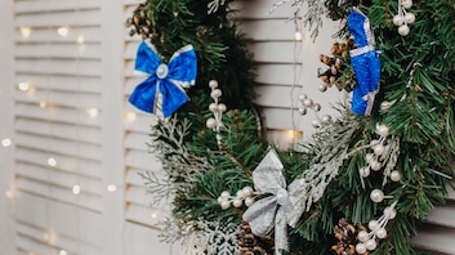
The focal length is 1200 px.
**Question:** what depth is the silver glitter bow located at (275, 202) at
In centimeters, please. No need to be exact.
**Answer:** About 117 cm

**Question:** Compared with the blue ribbon bow located at (364, 63), is pixel (22, 198) closer to the camera? (yes/no)
**Answer:** No

**Question:** depth from camera for the small pine cone ornament located at (251, 251)
In centimeters, please. No need to be exact.
**Answer:** About 120 cm

**Question:** How distant is the blue ribbon bow located at (364, 63) from pixel (182, 165) in centimeters? No need to be exact.
**Answer:** About 29 cm

**Question:** the depth at pixel (168, 28) in centimeters? No need to be exact.
**Answer:** About 133 cm

